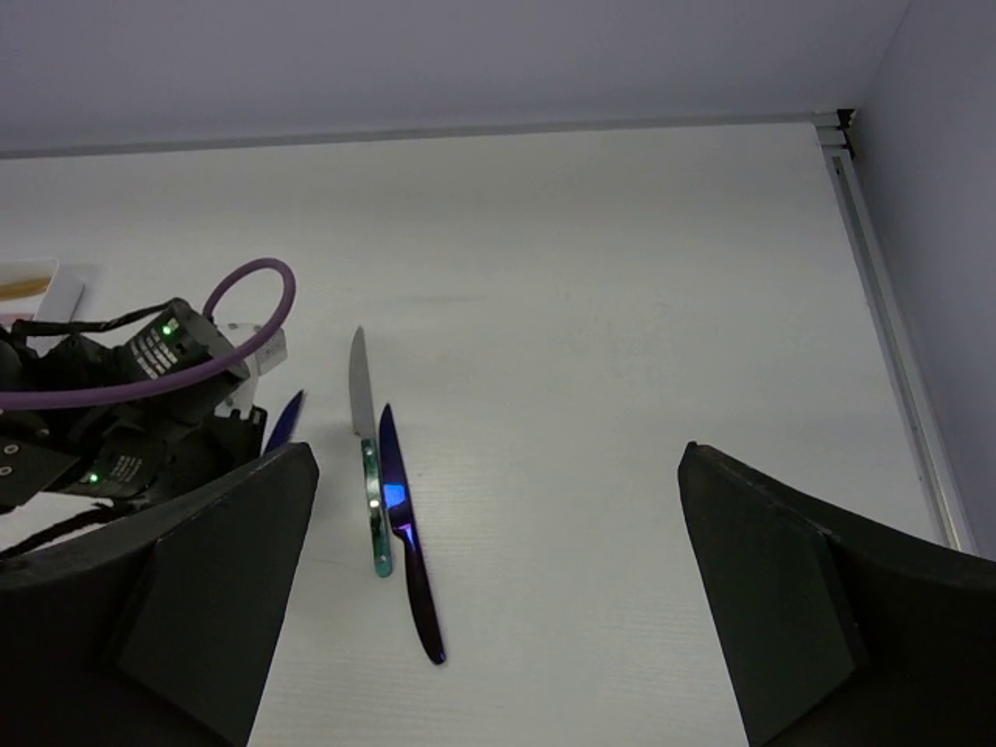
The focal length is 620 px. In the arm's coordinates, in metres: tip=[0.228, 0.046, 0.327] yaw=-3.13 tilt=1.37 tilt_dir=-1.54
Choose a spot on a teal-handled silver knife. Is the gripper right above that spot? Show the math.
Teal-handled silver knife: pixel (369, 467)
Spot straight below the gripper: (542, 627)
Gap right in the picture ≈ -0.137 m
Gap up in the picture ≈ 0.124 m
Picture right, in the arm's axes = (cos(yaw), sin(yaw)) = (cos(-3.13), sin(-3.13)) = (-1.000, -0.012)
Picture up, in the arm's axes = (-sin(yaw), cos(yaw)) = (0.012, -1.000)
Move = gap right * picture right + gap up * picture up = -0.137 * (-1.000, -0.012) + 0.124 * (0.012, -1.000) = (0.138, -0.122) m
New position = tip + move = (0.228, 0.046) + (0.138, -0.122) = (0.366, -0.076) m
Length of the move = sqrt(0.138^2 + (-0.122)^2) = 0.184 m
Lined up (within 0.02 m)? 0.184 >= 0.02, so no
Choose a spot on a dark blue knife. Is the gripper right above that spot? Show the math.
Dark blue knife: pixel (406, 543)
Spot straight below the gripper: (542, 627)
Gap right in the picture ≈ -0.101 m
Gap up in the picture ≈ 0.061 m
Picture right, in the arm's axes = (cos(yaw), sin(yaw)) = (cos(-3.13), sin(-3.13)) = (-1.000, -0.012)
Picture up, in the arm's axes = (-sin(yaw), cos(yaw)) = (0.012, -1.000)
Move = gap right * picture right + gap up * picture up = -0.101 * (-1.000, -0.012) + 0.061 * (0.012, -1.000) = (0.102, -0.060) m
New position = tip + move = (0.228, 0.046) + (0.102, -0.060) = (0.330, -0.014) m
Length of the move = sqrt(0.102^2 + (-0.060)^2) = 0.118 m
Lined up (within 0.02 m)? 0.118 >= 0.02, so no
